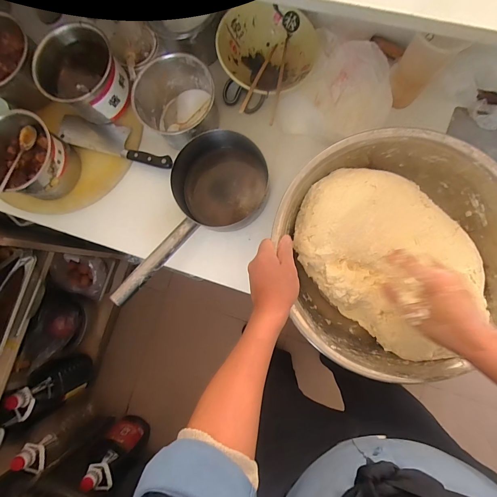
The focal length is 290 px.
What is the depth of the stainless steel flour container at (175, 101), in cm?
58.1
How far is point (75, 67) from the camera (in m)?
0.525
